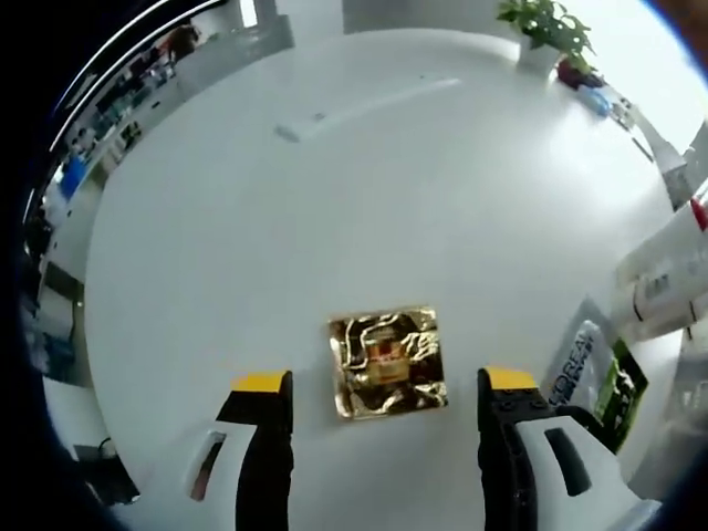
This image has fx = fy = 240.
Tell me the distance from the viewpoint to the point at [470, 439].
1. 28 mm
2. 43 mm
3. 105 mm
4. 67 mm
3
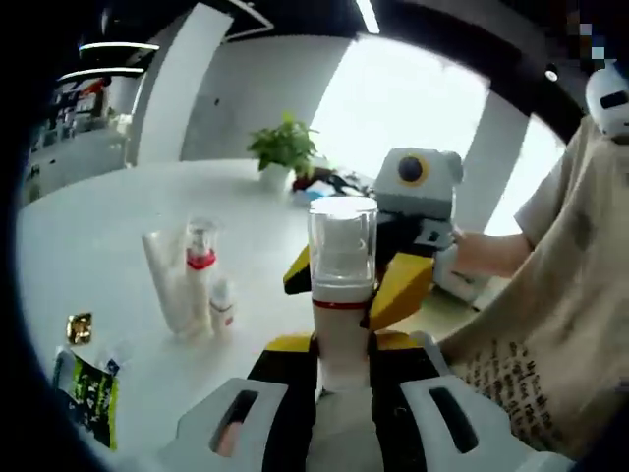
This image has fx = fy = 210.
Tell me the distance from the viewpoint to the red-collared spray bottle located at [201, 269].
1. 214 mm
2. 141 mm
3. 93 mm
1
